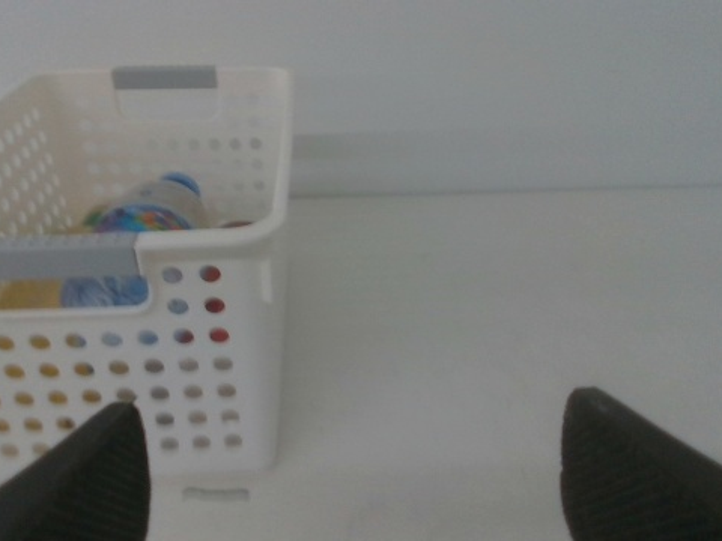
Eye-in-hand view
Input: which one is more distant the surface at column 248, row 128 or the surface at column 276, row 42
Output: surface at column 276, row 42
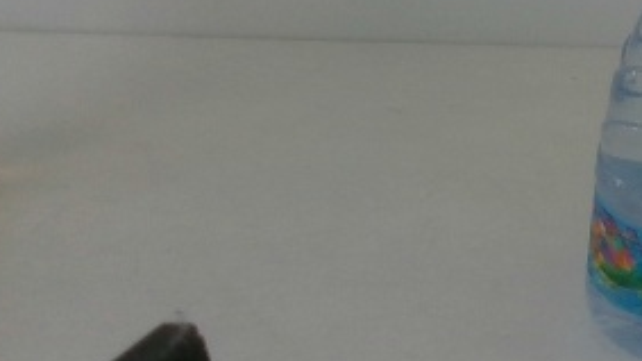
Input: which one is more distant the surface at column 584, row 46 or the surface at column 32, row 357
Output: surface at column 584, row 46
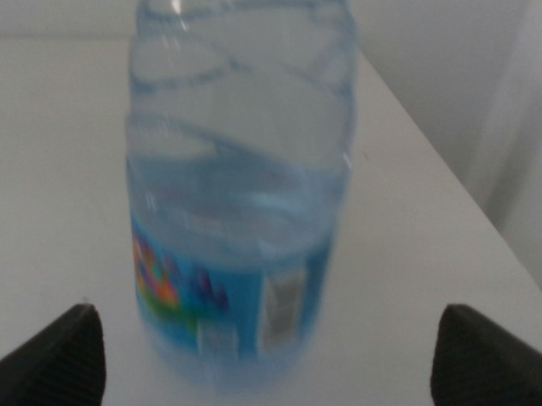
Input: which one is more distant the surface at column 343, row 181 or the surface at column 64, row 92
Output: surface at column 64, row 92
